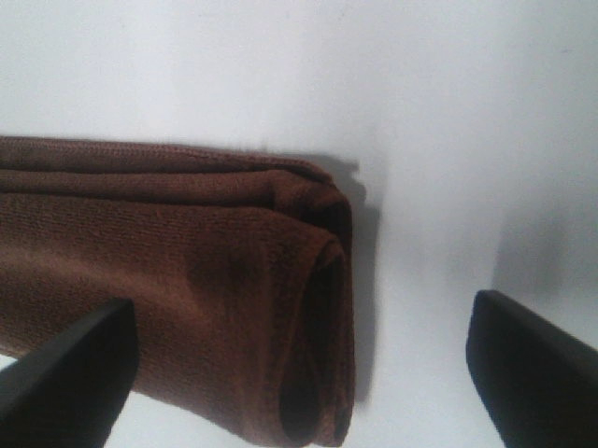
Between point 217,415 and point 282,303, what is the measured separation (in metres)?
0.05

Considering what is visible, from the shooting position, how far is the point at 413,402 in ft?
0.55

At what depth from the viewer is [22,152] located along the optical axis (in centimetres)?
20.9

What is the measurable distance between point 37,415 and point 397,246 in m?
0.12

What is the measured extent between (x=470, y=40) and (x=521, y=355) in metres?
0.10

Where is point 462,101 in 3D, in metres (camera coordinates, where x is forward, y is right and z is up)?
(0.152, 0.053, 0.035)

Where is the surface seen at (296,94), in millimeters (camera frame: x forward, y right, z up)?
(172, -1, 42)

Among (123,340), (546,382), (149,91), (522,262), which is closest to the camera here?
(546,382)

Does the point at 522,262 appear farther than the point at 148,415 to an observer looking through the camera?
No

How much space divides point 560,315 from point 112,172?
6.77 inches

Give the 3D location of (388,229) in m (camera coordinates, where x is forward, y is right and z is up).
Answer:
(0.165, 0.031, -0.007)

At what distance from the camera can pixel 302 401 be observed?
15.2cm

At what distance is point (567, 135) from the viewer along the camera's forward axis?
143 mm

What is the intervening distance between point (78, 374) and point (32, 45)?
18.2cm

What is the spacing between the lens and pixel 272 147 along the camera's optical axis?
17.8 cm

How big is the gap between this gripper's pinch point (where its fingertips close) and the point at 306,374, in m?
0.04

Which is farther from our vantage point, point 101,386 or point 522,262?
point 522,262

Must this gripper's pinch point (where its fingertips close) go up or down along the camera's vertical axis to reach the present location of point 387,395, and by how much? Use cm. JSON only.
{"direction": "down", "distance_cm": 3.7}

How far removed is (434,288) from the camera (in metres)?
0.16

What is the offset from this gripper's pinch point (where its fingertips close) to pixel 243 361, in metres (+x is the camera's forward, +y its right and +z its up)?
(0.028, -0.018, -0.017)

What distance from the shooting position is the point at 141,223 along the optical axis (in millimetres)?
166

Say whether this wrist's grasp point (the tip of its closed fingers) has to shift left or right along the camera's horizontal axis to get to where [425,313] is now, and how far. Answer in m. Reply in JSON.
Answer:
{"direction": "right", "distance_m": 0.044}

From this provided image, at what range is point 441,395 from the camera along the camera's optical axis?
164 mm

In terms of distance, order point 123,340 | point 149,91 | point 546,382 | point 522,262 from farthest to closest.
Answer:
point 149,91, point 522,262, point 123,340, point 546,382

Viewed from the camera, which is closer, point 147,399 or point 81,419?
point 81,419

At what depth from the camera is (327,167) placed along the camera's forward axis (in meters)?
0.17
